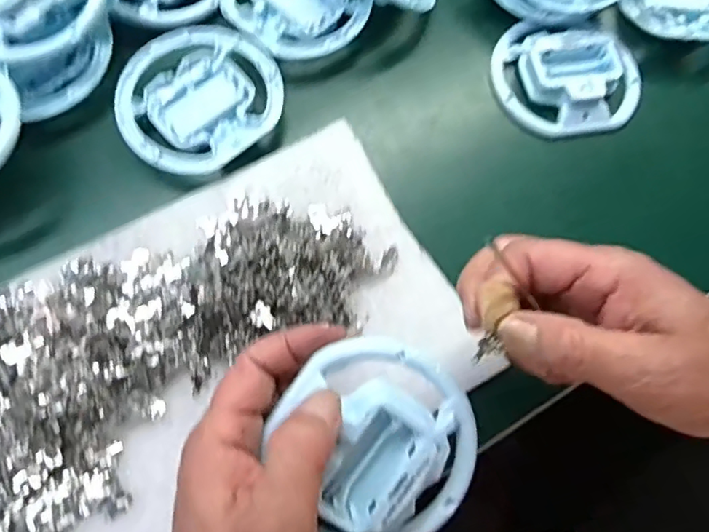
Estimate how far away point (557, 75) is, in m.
0.389
